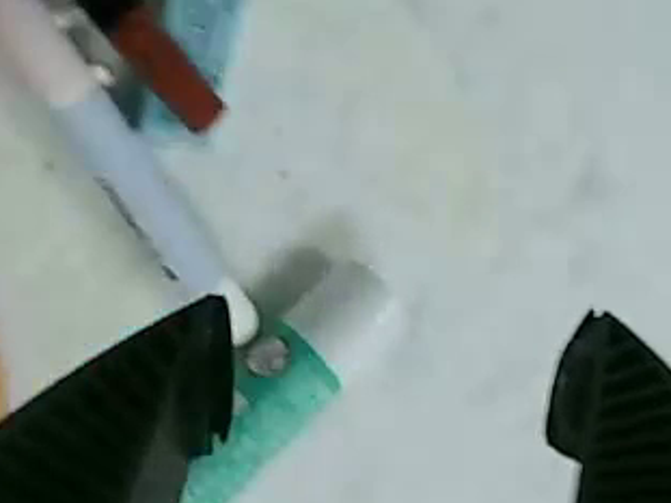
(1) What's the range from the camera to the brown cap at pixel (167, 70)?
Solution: About 178 mm from the camera.
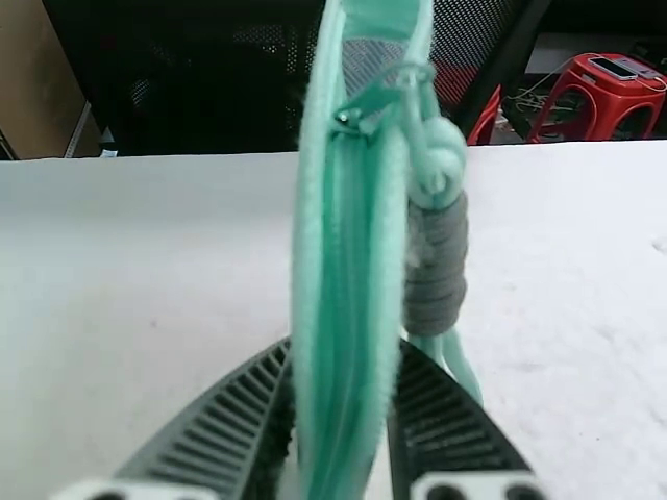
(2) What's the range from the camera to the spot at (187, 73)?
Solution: About 547 mm from the camera.
